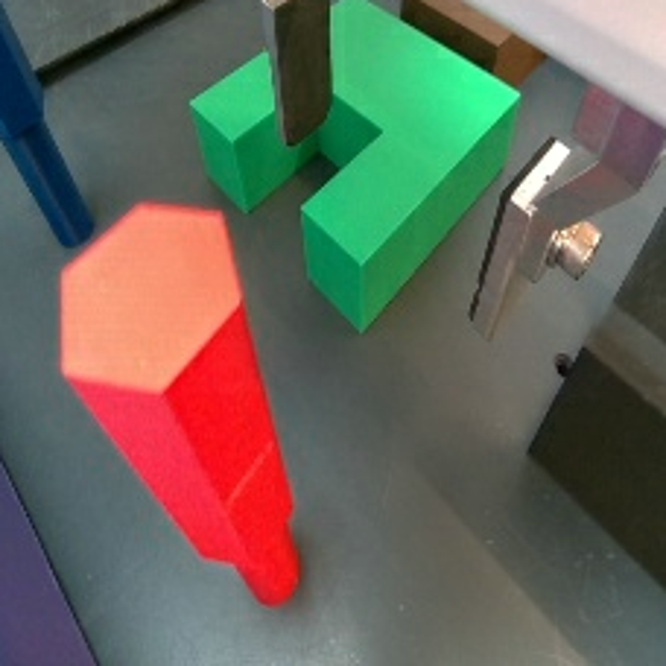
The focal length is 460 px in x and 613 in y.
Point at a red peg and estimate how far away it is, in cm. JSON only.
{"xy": [156, 340], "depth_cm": 5.1}
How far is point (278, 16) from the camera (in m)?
0.138
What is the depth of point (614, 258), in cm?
19.0
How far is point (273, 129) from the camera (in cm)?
19.2
